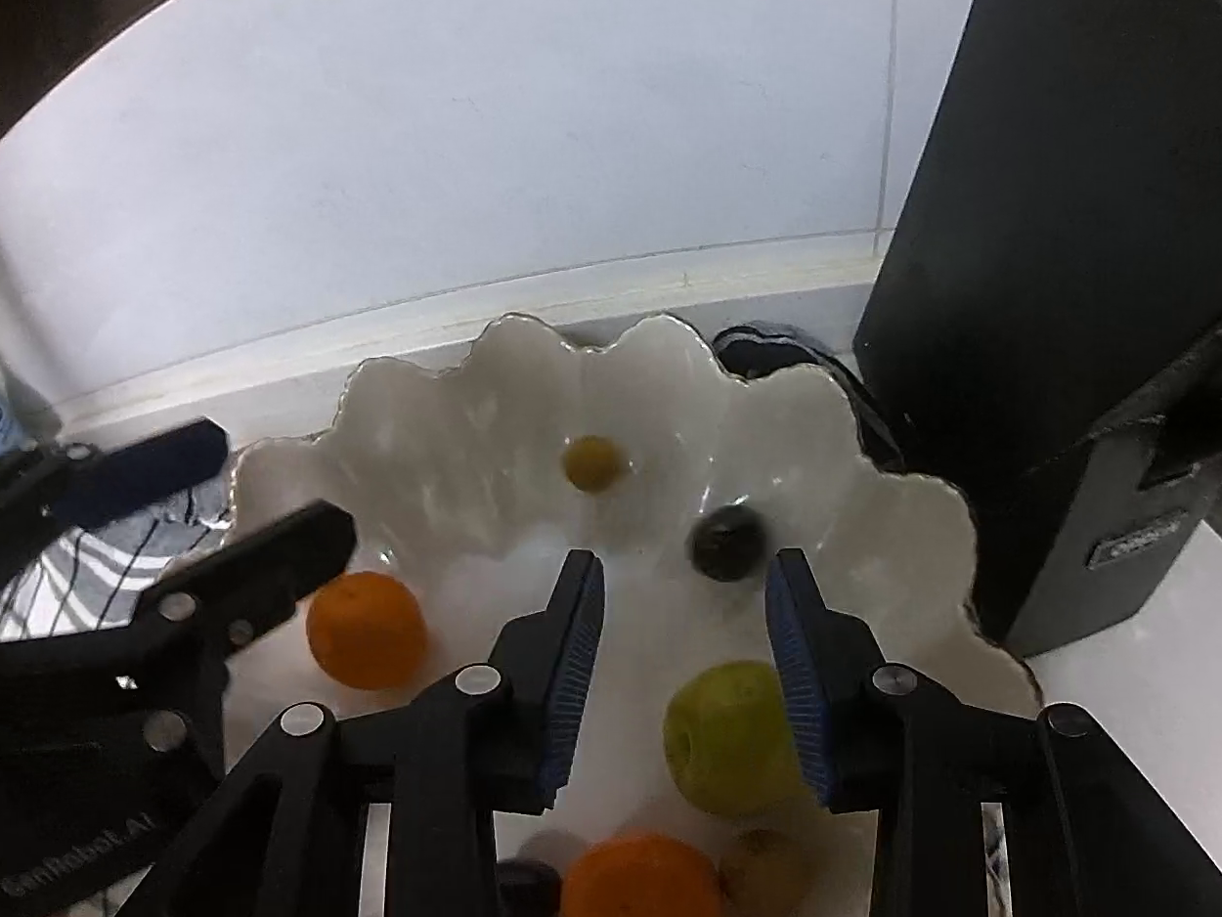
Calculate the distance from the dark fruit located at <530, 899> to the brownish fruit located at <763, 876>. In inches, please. 2.6 inches
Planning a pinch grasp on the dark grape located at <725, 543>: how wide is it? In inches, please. 1.2 inches
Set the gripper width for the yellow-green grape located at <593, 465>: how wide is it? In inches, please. 0.9 inches
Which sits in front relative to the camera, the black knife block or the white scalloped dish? the black knife block
